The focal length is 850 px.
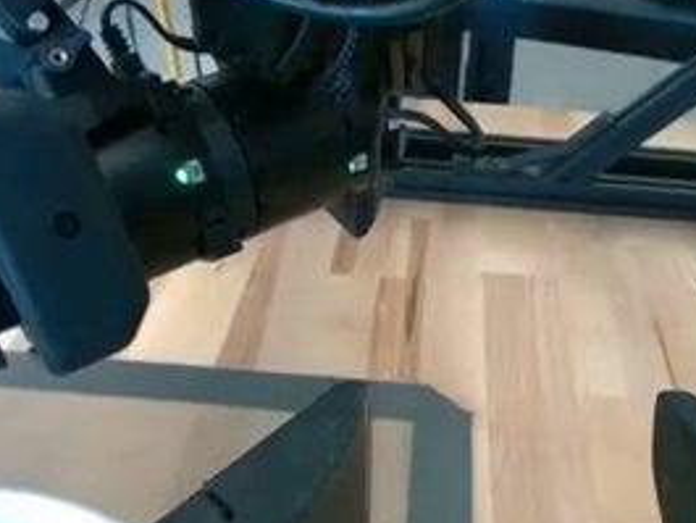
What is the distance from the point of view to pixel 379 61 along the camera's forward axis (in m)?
0.28

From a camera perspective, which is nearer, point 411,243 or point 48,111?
point 48,111

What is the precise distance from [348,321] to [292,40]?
0.22m

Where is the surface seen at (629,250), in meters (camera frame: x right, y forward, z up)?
(0.175, 0.513, 0.007)

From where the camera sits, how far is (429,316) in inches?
17.86

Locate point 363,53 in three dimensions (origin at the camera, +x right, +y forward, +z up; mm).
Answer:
(6, 265, 64)

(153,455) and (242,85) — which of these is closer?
(242,85)

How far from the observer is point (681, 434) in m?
0.09

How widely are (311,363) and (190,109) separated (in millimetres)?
189

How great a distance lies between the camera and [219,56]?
0.27 meters

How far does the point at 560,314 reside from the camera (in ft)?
1.50

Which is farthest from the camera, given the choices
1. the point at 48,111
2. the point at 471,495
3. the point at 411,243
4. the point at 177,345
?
the point at 411,243

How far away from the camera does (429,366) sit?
1.374ft

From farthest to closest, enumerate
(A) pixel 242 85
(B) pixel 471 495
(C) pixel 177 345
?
1. (C) pixel 177 345
2. (B) pixel 471 495
3. (A) pixel 242 85

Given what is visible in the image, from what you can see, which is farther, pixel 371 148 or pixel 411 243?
pixel 411 243

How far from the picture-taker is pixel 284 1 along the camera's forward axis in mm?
234

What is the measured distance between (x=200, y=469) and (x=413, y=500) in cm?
8.9

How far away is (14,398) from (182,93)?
0.20 metres

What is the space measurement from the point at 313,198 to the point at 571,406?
18.4cm

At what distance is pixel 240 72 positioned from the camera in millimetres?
266

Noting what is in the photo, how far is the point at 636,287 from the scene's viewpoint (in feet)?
1.57

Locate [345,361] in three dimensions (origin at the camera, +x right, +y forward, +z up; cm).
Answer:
(0.0, 42.1, -4.9)

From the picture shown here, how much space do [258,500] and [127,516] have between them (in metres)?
0.29
